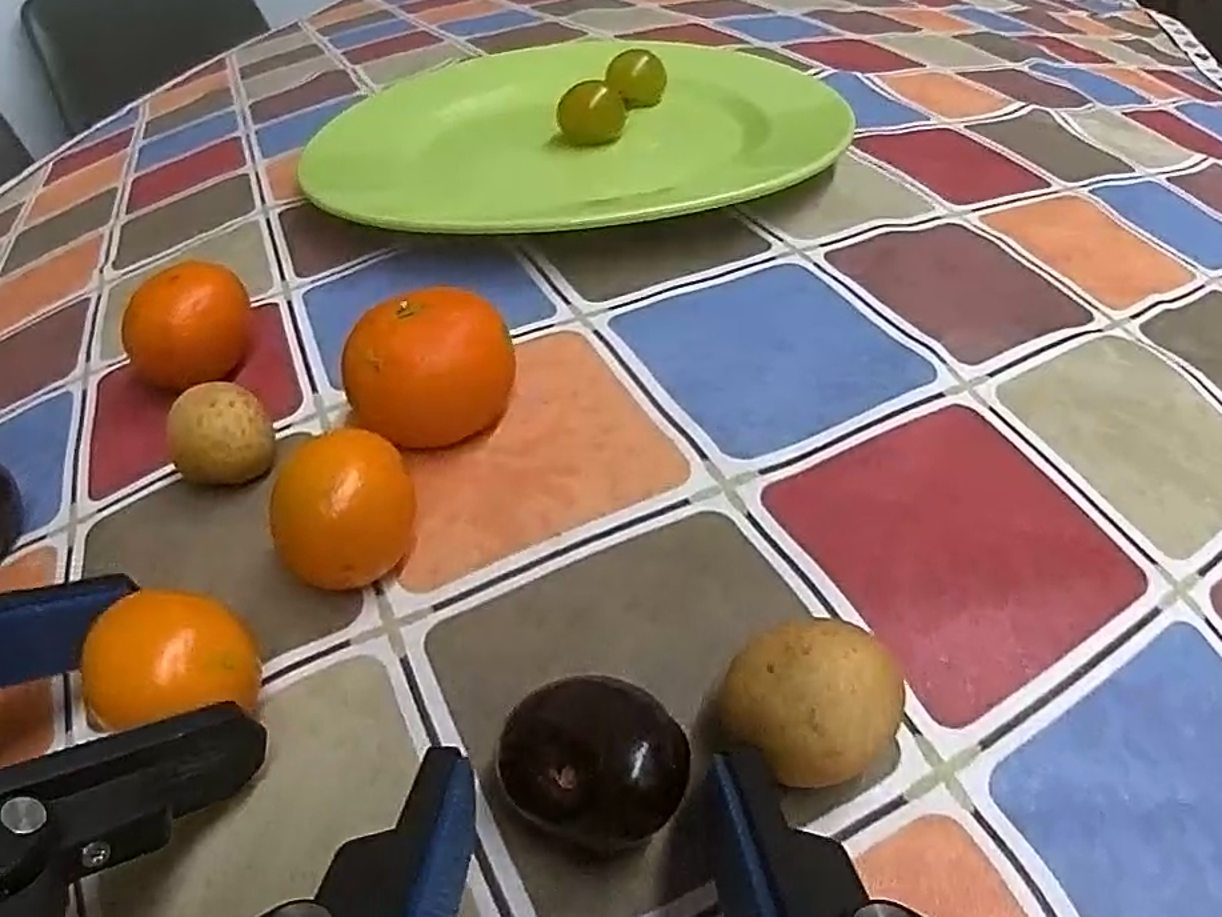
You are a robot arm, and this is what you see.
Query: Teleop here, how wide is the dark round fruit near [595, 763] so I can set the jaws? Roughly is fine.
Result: 1 inch
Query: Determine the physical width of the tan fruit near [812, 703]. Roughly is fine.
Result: 1 inch
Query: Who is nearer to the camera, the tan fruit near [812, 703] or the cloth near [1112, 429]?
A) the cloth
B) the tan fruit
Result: B
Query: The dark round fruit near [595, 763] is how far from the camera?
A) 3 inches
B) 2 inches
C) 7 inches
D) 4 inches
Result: D
